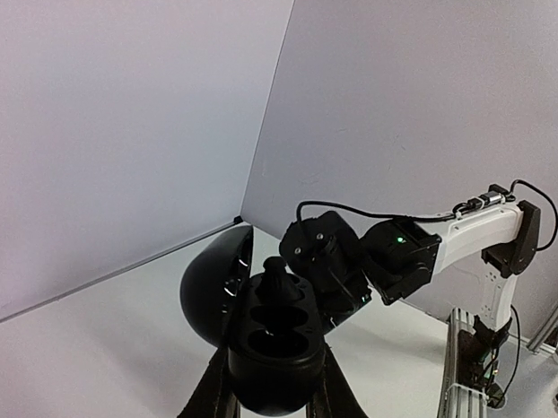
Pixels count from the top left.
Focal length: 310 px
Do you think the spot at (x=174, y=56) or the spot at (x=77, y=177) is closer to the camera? the spot at (x=77, y=177)
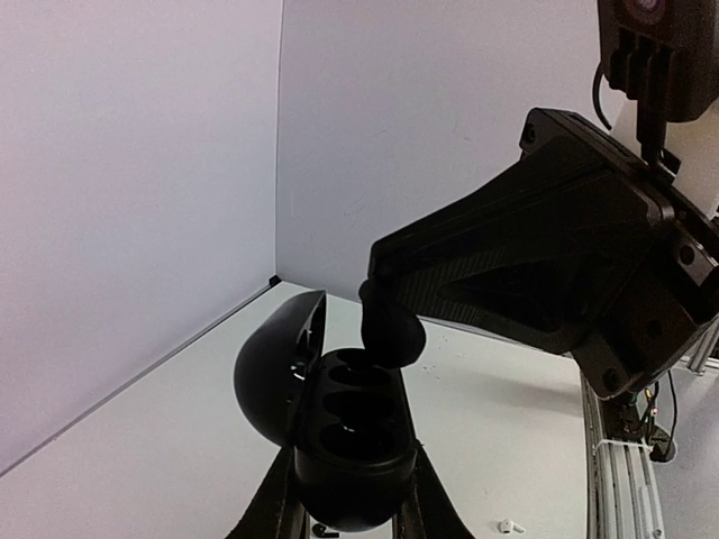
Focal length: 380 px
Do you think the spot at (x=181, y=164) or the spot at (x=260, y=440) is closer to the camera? the spot at (x=260, y=440)
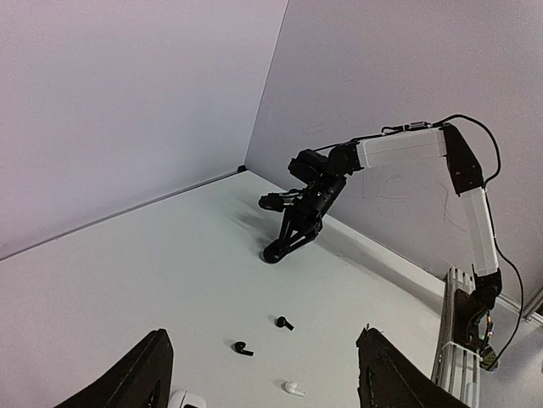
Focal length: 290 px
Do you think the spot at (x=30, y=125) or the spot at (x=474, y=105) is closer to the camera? the spot at (x=30, y=125)
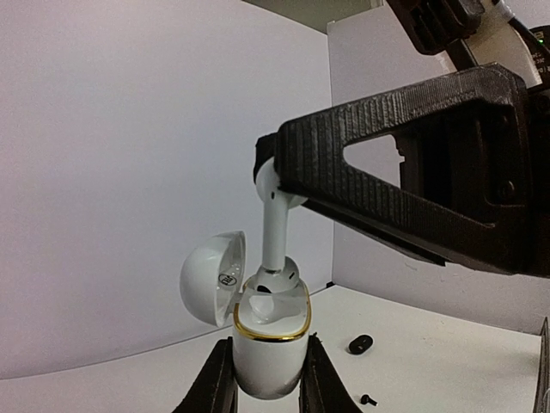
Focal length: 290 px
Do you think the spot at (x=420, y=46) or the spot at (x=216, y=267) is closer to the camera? the spot at (x=216, y=267)
